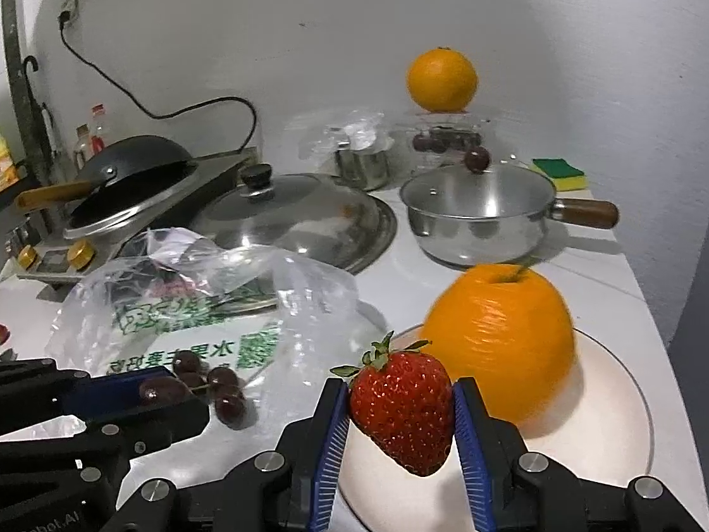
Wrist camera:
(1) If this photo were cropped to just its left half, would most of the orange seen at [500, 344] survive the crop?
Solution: no
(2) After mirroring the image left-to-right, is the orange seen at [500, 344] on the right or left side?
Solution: left
